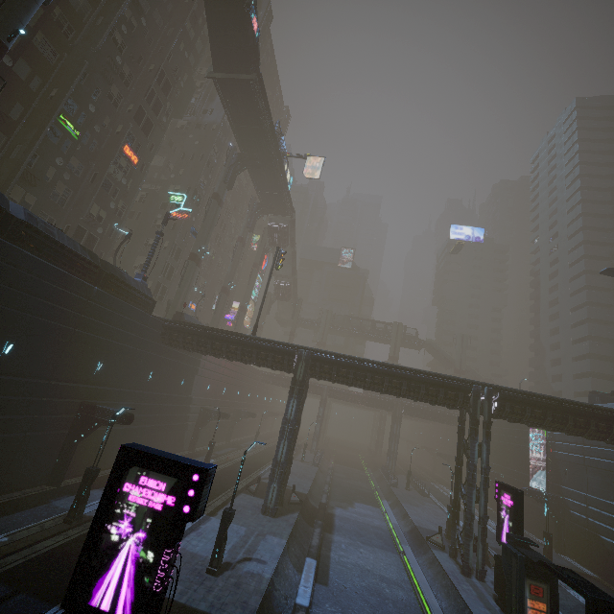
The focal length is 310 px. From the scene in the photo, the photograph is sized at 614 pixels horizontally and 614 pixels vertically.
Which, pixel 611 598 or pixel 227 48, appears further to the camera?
pixel 227 48

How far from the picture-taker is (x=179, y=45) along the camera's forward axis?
36.6 meters

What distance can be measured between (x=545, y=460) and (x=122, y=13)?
2450 inches

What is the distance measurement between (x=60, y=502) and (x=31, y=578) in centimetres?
696

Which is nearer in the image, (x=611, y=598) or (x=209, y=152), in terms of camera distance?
(x=611, y=598)

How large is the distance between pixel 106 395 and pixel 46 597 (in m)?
13.3

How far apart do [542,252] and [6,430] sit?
87519mm

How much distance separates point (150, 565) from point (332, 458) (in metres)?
56.7

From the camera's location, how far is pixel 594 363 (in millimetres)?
48812

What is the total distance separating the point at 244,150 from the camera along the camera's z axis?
41688mm

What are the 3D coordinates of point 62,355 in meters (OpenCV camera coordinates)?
(-14.51, 2.88, 18.25)

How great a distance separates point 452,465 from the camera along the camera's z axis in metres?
58.1

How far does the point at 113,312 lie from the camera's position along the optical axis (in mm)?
21188

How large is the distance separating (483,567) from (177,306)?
35.2 m

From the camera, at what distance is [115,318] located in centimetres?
2142

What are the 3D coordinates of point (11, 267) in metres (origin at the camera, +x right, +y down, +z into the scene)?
(-14.10, -1.90, 14.67)

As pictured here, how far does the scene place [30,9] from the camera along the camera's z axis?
677 inches

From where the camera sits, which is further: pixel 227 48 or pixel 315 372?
pixel 227 48

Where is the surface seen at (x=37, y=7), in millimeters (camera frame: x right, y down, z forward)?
(-15367, -17120, 17531)

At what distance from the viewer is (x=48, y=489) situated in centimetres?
1792

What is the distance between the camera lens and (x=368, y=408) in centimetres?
7456

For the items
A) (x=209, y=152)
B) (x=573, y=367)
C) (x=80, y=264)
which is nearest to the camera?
(x=80, y=264)

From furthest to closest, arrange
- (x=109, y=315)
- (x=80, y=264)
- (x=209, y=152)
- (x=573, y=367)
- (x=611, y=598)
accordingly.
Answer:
(x=573, y=367) > (x=209, y=152) > (x=109, y=315) > (x=80, y=264) > (x=611, y=598)
